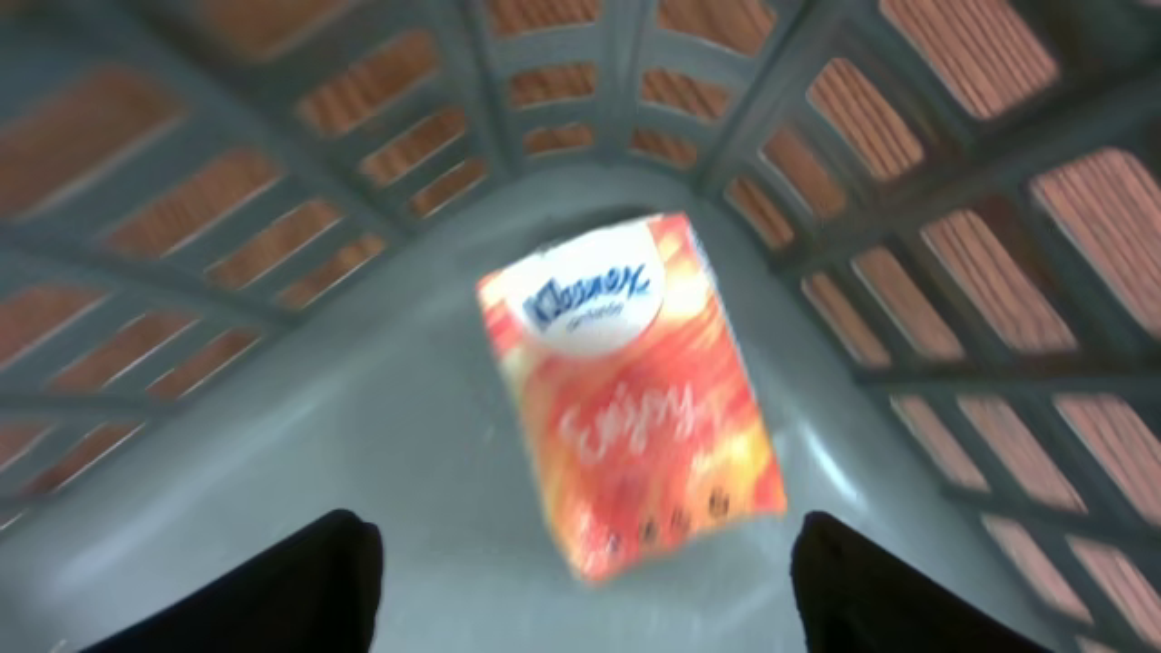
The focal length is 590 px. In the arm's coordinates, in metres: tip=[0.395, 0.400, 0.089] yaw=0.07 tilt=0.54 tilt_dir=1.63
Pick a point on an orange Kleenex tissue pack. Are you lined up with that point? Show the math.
Orange Kleenex tissue pack: pixel (646, 438)
Going straight down, the gripper lands at: (576, 491)
Offset right in the image ≈ 0.016 m
Offset up in the image ≈ 0.013 m
Image right, in the arm's axes = (cos(yaw), sin(yaw)) = (cos(0.07), sin(0.07)) = (0.998, 0.070)
Image up, in the arm's axes = (-sin(yaw), cos(yaw)) = (-0.070, 0.998)
Move = offset right · image right + offset up · image up = 0.016 · (0.998, 0.070) + 0.013 · (-0.070, 0.998) = (0.015, 0.014) m
Target = tip + move = (0.395, 0.400) + (0.015, 0.014) = (0.410, 0.414) m
Distance to move = √(0.015² + 0.014²) = 0.021 m
Lined up (within 0.02 m)? 0.021 ≥ 0.02, so no
